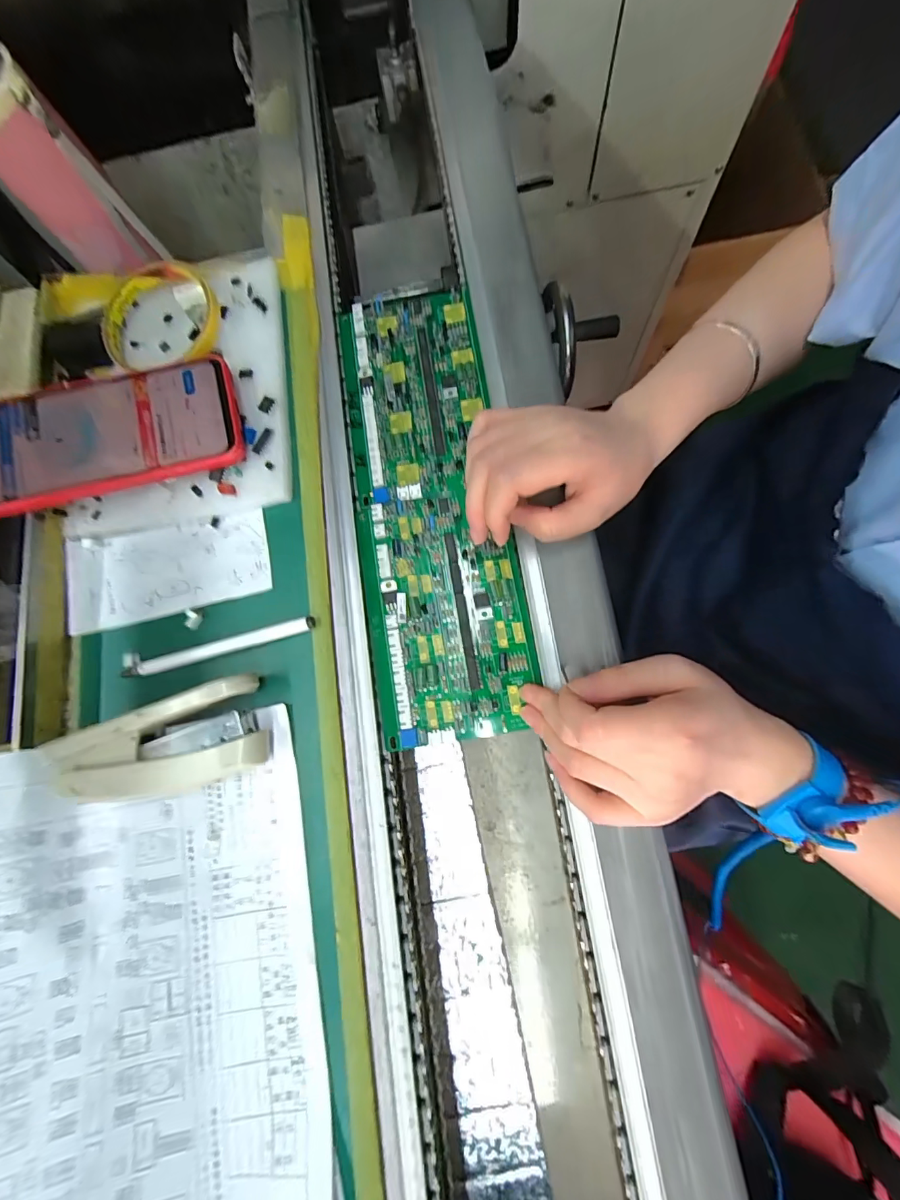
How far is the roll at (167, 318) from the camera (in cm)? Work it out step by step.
Edge pixels: (101, 318), (221, 318)
Physical size ≈ 8.3 cm
Apparent size = 221 − 101 = 120 px
Focal length ≈ 470 px
Depth = focal length × physical size / apparent size = 470 × 8.3 / 120 = 32.5 cm
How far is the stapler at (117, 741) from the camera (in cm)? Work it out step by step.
Edge pixels: (44, 757), (259, 678)
Physical size ≈ 12.8 cm
Apparent size = √((259 − 44)² + (757 − 678)²) = 229 px
Depth = focal length × physical size / apparent size = 470 × 12.8 / 229 = 26.3 cm
